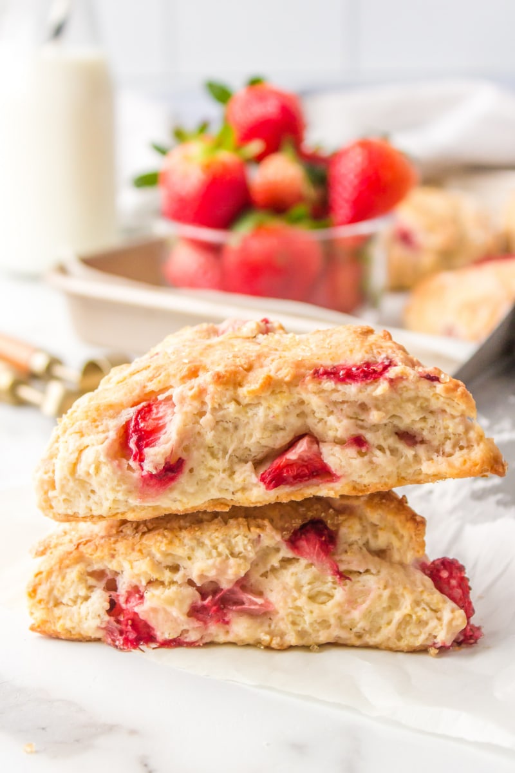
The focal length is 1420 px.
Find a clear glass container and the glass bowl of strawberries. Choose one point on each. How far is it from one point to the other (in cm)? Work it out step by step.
Clear glass container: at (282, 263), depth ≈ 59.7 cm
Glass bowl of strawberries: at (278, 205), depth ≈ 60.6 cm
Offset in the image plane ≈ 2.6 cm
Depth offset = 60.6 - 59.7 = 0.9 cm
Total distance = √(offset in the image plane² + depth offset²) = √(2.6² + 0.9²) = 2.8 cm
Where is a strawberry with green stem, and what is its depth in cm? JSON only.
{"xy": [204, 181], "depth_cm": 60.2}
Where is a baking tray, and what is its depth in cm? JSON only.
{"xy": [161, 308], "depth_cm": 55.6}
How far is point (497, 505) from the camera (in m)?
0.436
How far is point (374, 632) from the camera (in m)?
0.394
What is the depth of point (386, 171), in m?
0.612
